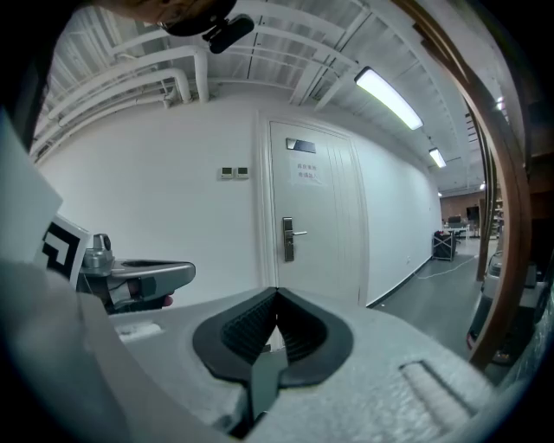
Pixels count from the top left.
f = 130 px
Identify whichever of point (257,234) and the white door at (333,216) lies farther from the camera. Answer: white door at (333,216)
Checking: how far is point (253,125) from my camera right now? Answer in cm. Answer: 90.2
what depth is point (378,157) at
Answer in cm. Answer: 134.6
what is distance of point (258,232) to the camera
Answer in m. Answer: 0.880
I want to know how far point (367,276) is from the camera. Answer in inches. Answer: 45.1
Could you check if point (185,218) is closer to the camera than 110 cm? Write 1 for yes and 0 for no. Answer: 1
